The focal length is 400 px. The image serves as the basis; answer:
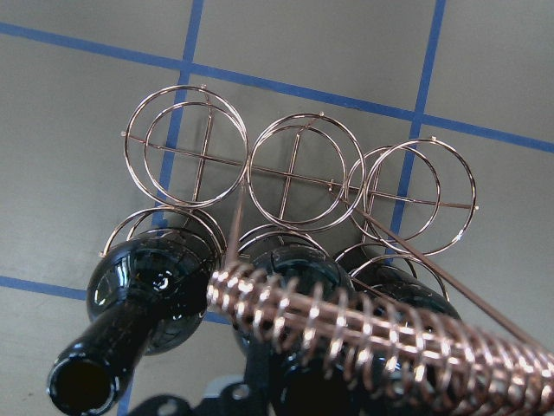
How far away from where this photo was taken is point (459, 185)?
1.372ft

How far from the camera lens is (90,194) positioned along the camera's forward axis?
391 mm

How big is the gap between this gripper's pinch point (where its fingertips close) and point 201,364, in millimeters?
286

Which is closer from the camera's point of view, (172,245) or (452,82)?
(172,245)

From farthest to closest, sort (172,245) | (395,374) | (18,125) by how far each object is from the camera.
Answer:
(18,125) > (172,245) > (395,374)

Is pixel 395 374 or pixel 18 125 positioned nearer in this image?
pixel 395 374

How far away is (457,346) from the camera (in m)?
0.080

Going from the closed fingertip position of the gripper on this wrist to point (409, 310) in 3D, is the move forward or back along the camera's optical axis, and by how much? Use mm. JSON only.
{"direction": "back", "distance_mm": 75}

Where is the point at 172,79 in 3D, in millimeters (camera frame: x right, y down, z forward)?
(-107, -123, 390)

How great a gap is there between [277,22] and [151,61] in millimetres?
129

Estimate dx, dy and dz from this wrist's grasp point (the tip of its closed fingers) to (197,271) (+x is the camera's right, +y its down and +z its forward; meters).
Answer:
(-0.063, -0.019, 0.087)

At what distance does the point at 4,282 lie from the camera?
1.278 ft

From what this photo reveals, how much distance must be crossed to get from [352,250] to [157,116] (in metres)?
0.232

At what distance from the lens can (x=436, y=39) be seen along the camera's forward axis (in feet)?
1.338

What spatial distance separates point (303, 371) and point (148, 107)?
336mm

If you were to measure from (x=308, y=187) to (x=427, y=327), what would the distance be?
1.050 feet

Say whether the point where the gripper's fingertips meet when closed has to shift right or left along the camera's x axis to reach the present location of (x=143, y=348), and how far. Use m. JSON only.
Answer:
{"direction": "left", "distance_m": 0.071}

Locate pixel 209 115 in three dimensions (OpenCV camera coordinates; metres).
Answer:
(-0.072, -0.088, 0.391)

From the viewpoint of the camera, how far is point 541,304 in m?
0.433

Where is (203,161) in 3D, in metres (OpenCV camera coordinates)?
(-0.077, -0.043, 0.394)

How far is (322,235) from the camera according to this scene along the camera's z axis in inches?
16.03

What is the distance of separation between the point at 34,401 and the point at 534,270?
538 mm

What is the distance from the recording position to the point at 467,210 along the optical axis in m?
0.420

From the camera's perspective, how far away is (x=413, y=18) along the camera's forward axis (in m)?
0.405

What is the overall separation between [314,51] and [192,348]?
0.324 metres

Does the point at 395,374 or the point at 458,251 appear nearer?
the point at 395,374

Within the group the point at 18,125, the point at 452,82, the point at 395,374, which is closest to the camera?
the point at 395,374
